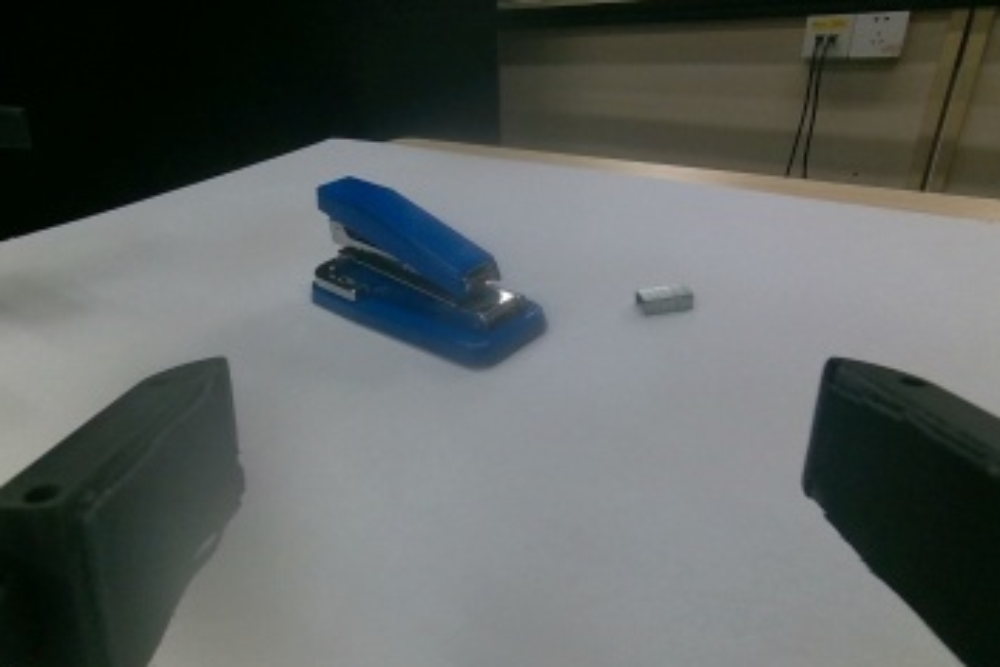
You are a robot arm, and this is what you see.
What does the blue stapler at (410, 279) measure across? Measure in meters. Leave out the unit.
0.055
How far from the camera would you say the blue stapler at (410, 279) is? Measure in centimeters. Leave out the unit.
29.8
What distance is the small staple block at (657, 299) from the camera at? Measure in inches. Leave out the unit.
11.2
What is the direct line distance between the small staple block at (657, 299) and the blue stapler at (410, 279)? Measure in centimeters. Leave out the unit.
11.6
